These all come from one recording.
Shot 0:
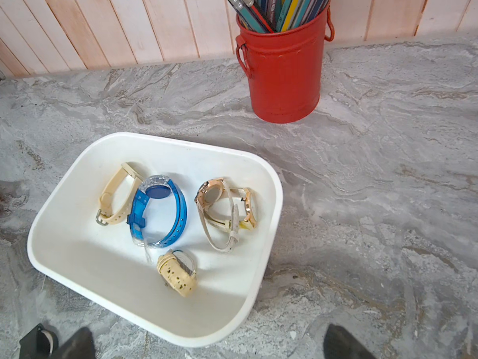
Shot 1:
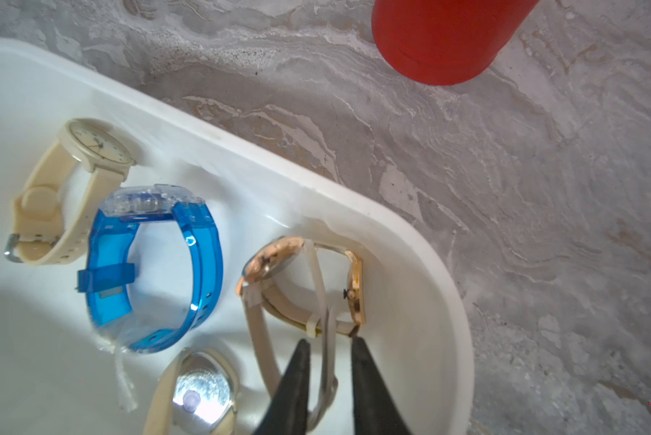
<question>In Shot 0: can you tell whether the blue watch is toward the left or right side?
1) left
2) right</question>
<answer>1) left</answer>
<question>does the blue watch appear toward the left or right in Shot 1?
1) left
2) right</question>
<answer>1) left</answer>
